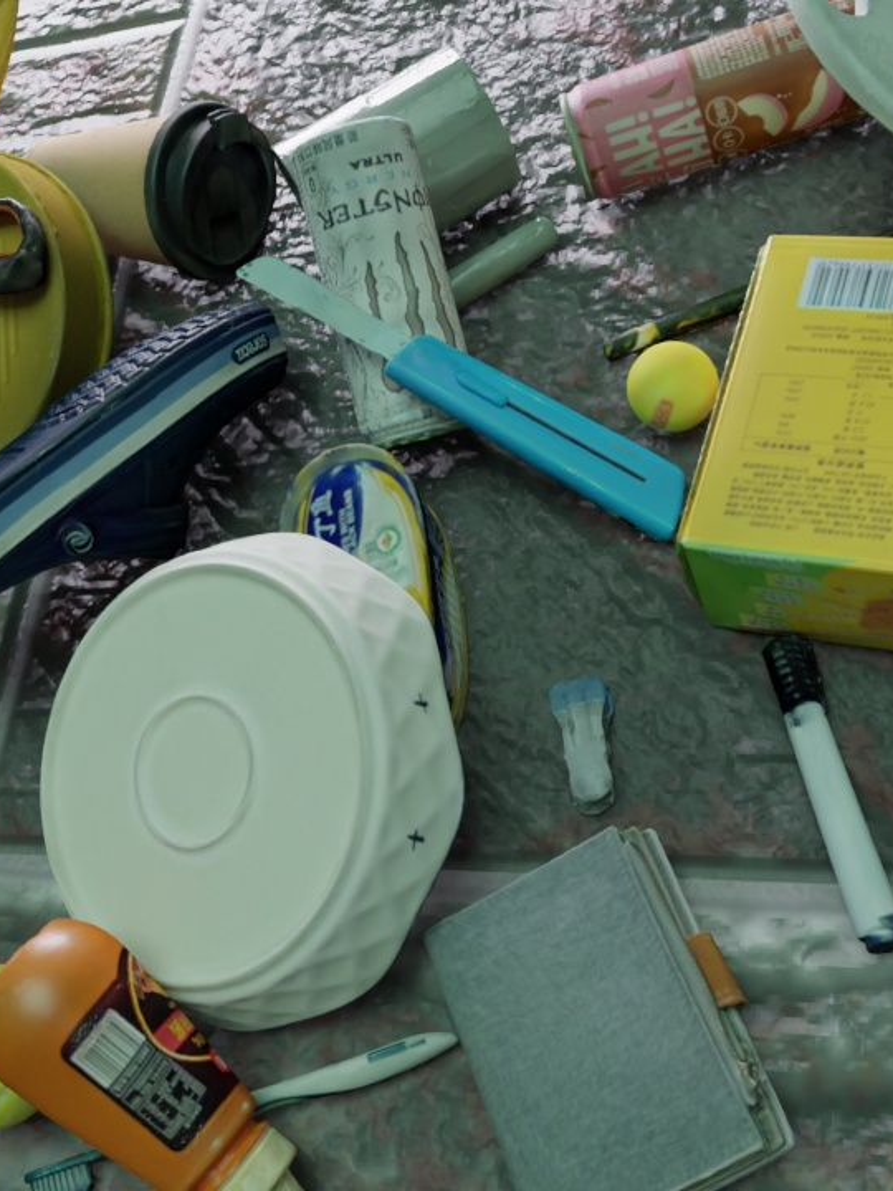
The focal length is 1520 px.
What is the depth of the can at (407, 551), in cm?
67.3
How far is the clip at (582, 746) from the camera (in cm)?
62.3
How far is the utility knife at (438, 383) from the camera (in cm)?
66.6
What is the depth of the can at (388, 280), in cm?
70.5
